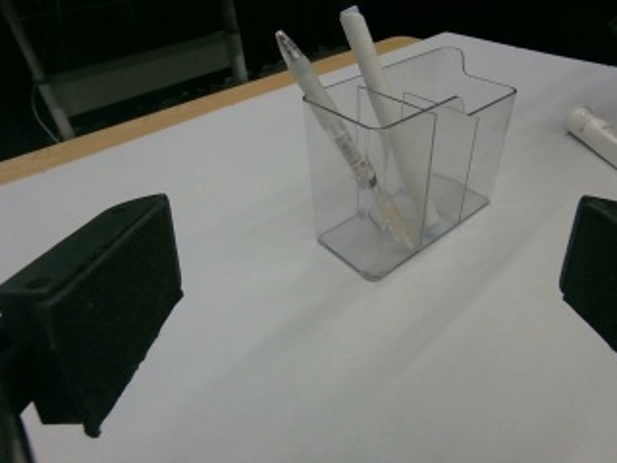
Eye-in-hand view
[INFO] greater camera distance (pixel x=546, y=388, pixel x=579, y=178): Pixel x=579, y=178.
[INFO] the organizer @ x=413, y=168 distance from pixel x=579, y=178: 19.2 centimetres.
[INFO] pixel x=26, y=263 ↔ pixel x=137, y=172 distance: 12.0 centimetres.
